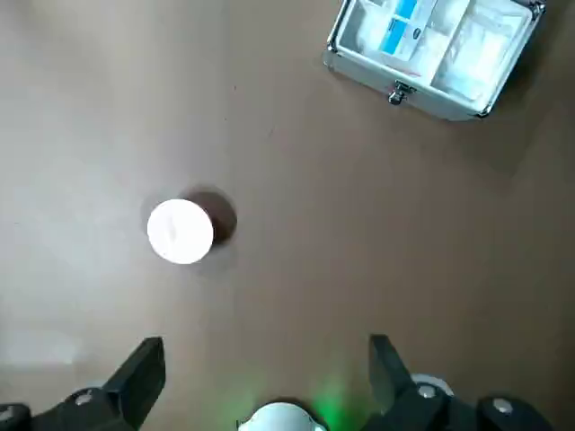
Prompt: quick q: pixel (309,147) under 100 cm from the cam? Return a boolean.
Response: true

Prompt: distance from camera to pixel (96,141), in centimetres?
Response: 63.7 cm

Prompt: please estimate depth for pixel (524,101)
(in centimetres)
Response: 58.7 cm

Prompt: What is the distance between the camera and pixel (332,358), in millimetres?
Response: 704 mm

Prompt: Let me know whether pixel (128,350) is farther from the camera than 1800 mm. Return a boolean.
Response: false

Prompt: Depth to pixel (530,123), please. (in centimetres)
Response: 59.4 cm

